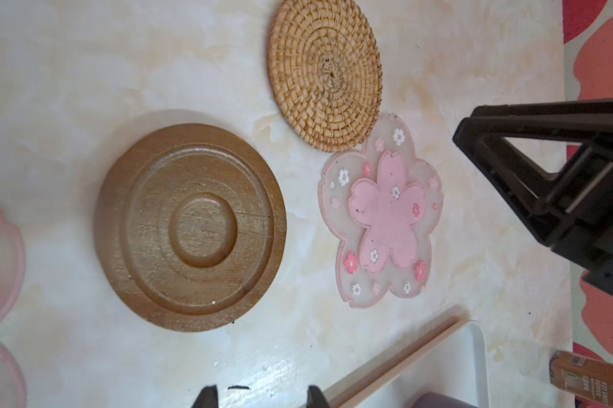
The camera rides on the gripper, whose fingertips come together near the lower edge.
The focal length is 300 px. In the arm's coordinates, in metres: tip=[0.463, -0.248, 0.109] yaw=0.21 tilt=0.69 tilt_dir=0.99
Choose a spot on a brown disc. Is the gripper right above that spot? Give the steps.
Brown disc: pixel (188, 226)
Where the gripper would land: (187, 325)
Error right in the picture ≈ 0.002 m
Error up in the picture ≈ 0.052 m
Picture right, in the arm's axes = (cos(yaw), sin(yaw)) = (cos(0.21), sin(0.21)) = (0.978, 0.208)
Picture up, in the arm's axes = (-sin(yaw), cos(yaw)) = (-0.208, 0.978)
Move = error right × picture right + error up × picture up = 0.002 × (0.978, 0.208) + 0.052 × (-0.208, 0.978) = (-0.009, 0.051) m
Goal = tip + move = (0.463, -0.248) + (-0.009, 0.051) = (0.454, -0.197) m
Distance to move = √((-0.009)² + 0.051²) = 0.052 m
Lined up (within 0.02 m)? 0.052 ≥ 0.02, so no
